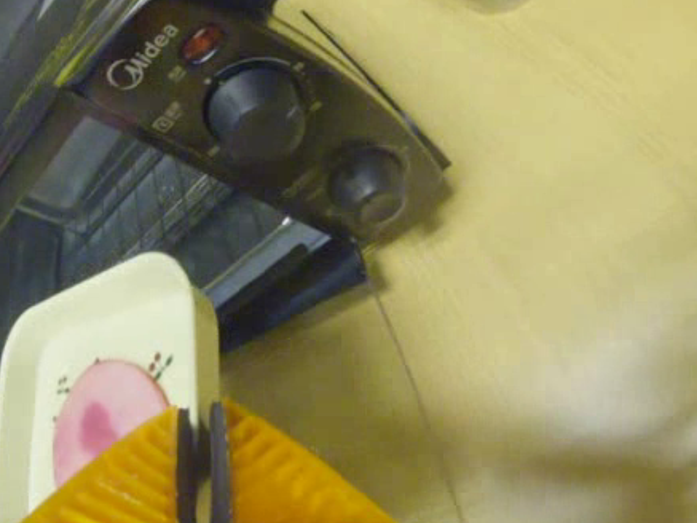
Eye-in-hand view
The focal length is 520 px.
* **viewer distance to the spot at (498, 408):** 22 cm.
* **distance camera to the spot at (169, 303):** 17 cm.
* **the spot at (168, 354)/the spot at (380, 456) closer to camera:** The spot at (168, 354).
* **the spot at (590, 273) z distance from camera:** 21 cm.
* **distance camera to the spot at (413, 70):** 32 cm.
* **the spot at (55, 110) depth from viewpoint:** 14 cm.
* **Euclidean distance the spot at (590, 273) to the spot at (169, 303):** 18 cm.
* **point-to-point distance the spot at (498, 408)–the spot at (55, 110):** 22 cm.
